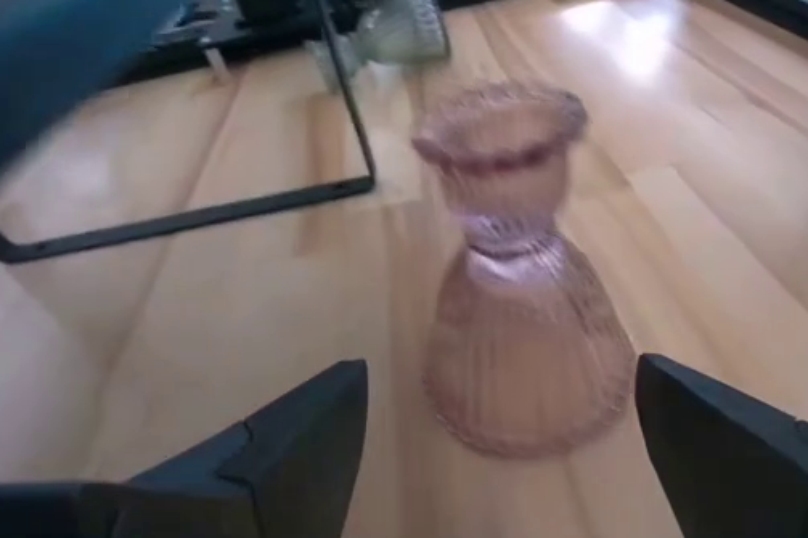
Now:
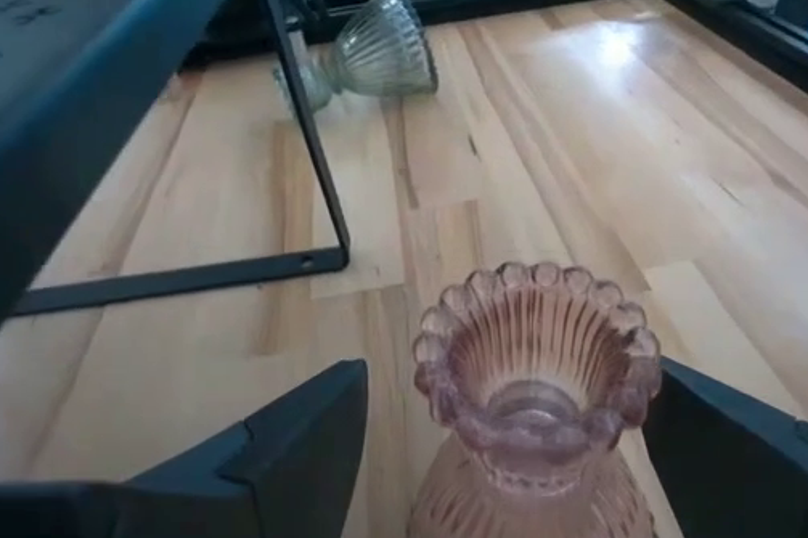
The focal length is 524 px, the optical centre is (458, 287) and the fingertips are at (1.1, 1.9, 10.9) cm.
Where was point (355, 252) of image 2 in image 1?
[381, 179]
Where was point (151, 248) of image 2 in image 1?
[210, 191]
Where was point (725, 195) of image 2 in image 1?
[705, 115]
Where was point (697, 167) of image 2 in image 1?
[681, 97]
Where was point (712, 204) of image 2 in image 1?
[692, 123]
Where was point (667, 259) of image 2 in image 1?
[648, 165]
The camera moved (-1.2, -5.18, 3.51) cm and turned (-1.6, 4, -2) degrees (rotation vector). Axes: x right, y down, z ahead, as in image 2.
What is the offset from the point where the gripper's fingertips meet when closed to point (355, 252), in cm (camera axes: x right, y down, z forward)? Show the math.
Same point in image 1: (381, 179)
Lens distortion: small
Without the rotation = (381, 179) rotated by (1.6, -4, 2) degrees = (347, 159)
Shift in y = 159 - 252 = -93 px
Pixels from centre = 159 - 287 = -128 px
Depth = (focal length * move down - pixels from centre * move ahead) / shift = (524 * (-5.18) - (-128) * 3.51) / (-93) = (-2714.32 - (-449.28)) / (-93) = -2265.04 / (-93) = 24.4 cm
Right of the camera = (x - centre x) * depth / focal length = (355 - 458) * 24.4 / 524 = -4.8 cm
Down from the camera = (y - centre y) * depth / focal length = (252 - 287) * 24.4 / 524 = -1.6 cm
From the fingertips = (right, down, depth) - fingertips = (-4.8, -1.6, 24.4) - (1.1, 1.9, 10.9) = (-5.9, -3.5, 13.5) cm
Is that point where the fingertips would close? no
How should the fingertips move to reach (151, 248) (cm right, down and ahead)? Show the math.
Same point in image 1: (210, 191)
Lens distortion: small
Without the rotation = (210, 191) rotated by (1.6, -4, 2) degrees = (166, 162)
Shift in y = 162 - 248 = -86 px
Pixels from centre = 162 - 287 = -125 px
Depth = (focal length * move down - pixels from centre * move ahead) / shift = (524 * (-5.18) - (-125) * 3.51) / (-86) = (-2714.32 - (-438.75)) / (-86) = -2275.57 / (-86) = 26.5 cm
Right of the camera = (x - centre x) * depth / focal length = (151 - 458) * 26.5 / 524 = -15.5 cm
Down from the camera = (y - centre y) * depth / focal length = (248 - 287) * 26.5 / 524 = -2.0 cm
From the fingertips = (right, down, depth) - fingertips = (-15.5, -2.0, 26.5) - (1.1, 1.9, 10.9) = (-16.6, -3.9, 15.6) cm
Is that point where the fingertips would close? no
